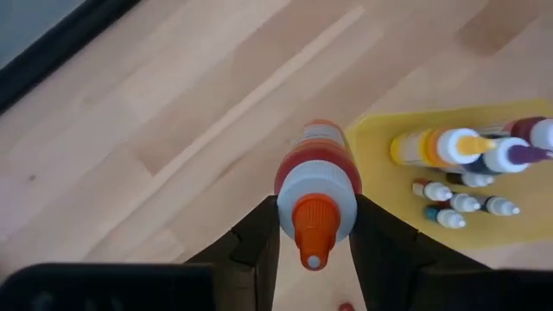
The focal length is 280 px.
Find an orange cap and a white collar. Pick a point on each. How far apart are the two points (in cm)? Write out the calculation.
Orange cap: pixel (313, 232), depth: about 8.4 cm
White collar: pixel (317, 183), depth: about 9.7 cm
Difference in the image plane: about 1.4 cm
Depth difference = 9.7 - 8.4 = 1.3 cm
Distance = sqrt(difference in the image plane^2 + depth difference^2) = sqrt(1.4^2 + 1.3^2) = 1.9 cm
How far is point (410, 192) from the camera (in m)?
0.312
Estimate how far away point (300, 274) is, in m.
0.304
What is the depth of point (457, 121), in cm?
31.5
